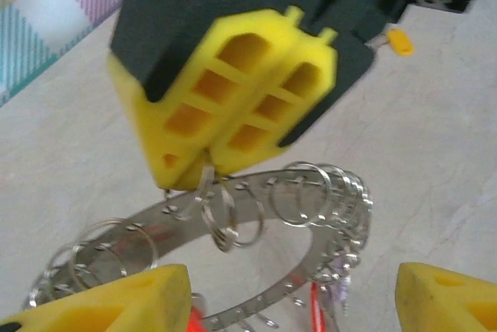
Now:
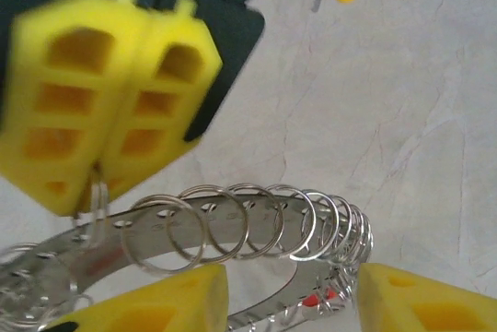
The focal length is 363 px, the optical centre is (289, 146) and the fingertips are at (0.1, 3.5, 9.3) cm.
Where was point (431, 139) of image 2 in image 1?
[486, 210]
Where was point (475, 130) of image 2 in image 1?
out of view
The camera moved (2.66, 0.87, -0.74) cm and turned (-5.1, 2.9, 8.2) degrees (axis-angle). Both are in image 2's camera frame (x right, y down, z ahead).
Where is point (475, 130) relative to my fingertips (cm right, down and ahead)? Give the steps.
In image 1: out of view, so can't triangulate
Depth ≈ 29.5 cm
Right of the camera ≈ 15.3 cm
Down from the camera ≈ -1.3 cm
From the fingertips = (right, down, depth) - fingertips = (15.3, -1.3, 29.5) - (0.1, 3.5, 9.3) = (15.2, -4.8, 20.2) cm
Would the fingertips close on that exact spot? no
